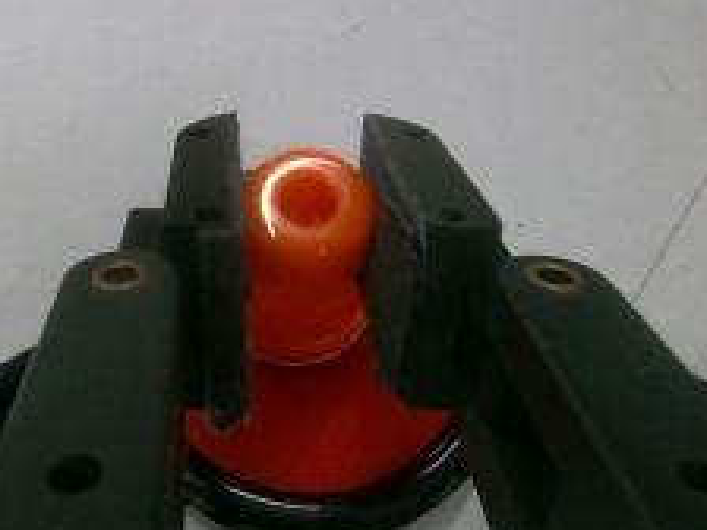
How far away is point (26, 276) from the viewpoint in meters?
0.126

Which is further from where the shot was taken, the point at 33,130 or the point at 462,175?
the point at 33,130

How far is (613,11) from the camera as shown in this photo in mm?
188

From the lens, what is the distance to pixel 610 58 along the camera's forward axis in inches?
7.02

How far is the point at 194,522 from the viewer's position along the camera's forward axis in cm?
10.9

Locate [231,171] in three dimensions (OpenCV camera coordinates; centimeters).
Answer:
(-1.6, -1.2, 8.7)

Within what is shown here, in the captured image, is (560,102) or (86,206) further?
(560,102)

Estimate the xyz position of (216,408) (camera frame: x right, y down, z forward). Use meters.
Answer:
(-0.017, 0.017, 0.081)

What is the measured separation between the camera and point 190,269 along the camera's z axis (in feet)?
0.249

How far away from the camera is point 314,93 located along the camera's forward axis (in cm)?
16.0

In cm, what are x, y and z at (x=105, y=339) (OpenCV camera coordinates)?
(-2.3, 0.7, 6.2)

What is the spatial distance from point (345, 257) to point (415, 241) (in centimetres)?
1.8

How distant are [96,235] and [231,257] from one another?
6.8 cm

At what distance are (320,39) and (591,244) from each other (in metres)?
0.079

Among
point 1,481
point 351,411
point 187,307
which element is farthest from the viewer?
point 351,411

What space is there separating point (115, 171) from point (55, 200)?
1.4cm

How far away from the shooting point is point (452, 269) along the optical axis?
0.267 ft

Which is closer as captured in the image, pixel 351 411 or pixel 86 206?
pixel 351 411

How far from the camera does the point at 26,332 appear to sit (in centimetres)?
12.0

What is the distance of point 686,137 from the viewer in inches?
6.60

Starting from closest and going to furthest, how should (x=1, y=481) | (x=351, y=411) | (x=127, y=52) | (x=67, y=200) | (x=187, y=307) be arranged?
(x=1, y=481)
(x=187, y=307)
(x=351, y=411)
(x=67, y=200)
(x=127, y=52)

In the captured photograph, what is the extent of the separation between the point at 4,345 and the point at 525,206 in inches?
4.26
